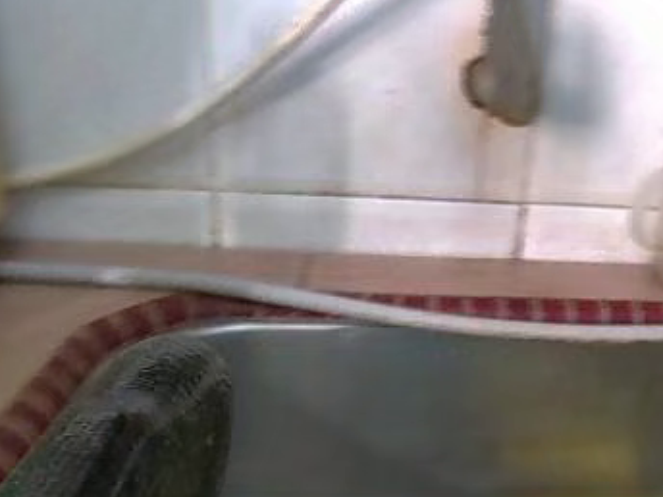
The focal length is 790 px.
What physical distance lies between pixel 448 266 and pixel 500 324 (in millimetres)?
78

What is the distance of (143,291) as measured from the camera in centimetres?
43.4

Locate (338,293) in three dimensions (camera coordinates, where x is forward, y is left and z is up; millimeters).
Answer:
(437, -4, -26)

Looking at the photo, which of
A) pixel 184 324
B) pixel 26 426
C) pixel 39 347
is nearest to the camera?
pixel 26 426

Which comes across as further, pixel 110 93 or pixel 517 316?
pixel 110 93

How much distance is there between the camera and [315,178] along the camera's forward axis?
483 mm

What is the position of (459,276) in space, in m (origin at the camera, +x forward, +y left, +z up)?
(0.467, -0.078, -0.017)

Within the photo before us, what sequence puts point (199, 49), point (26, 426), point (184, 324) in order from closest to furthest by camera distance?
point (26, 426) < point (184, 324) < point (199, 49)

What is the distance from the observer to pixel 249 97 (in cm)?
46.9

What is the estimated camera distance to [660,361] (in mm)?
409

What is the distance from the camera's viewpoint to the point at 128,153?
47.3 cm

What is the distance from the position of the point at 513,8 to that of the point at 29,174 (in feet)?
0.956

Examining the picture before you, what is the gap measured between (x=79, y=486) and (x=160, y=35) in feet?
1.388

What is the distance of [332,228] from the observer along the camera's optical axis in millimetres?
492

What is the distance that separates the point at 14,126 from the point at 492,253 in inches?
11.56

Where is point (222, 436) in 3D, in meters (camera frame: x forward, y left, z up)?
(0.099, 0.014, -0.024)

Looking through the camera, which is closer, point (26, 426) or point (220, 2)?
point (26, 426)

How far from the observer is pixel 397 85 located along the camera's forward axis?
0.463 metres

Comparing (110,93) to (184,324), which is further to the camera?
(110,93)

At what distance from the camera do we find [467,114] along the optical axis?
466mm

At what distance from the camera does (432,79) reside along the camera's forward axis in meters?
0.461

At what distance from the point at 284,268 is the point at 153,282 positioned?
3.08 inches

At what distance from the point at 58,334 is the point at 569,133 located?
0.307 meters
